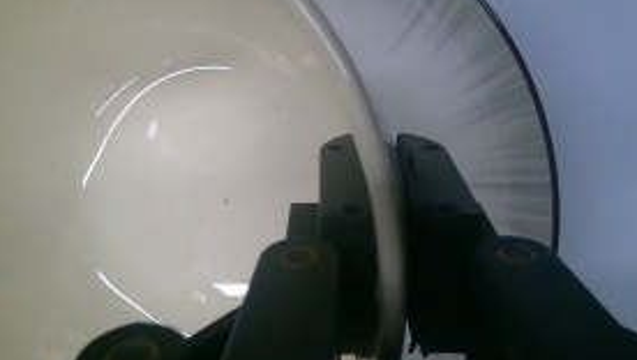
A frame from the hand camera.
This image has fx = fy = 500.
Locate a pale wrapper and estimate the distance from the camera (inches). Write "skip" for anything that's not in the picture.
skip
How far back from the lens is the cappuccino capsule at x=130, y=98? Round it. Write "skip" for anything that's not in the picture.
skip
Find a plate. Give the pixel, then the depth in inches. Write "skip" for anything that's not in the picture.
x=469, y=49, 5 in
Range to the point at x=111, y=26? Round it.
6 in.
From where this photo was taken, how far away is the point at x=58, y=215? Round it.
7 in.
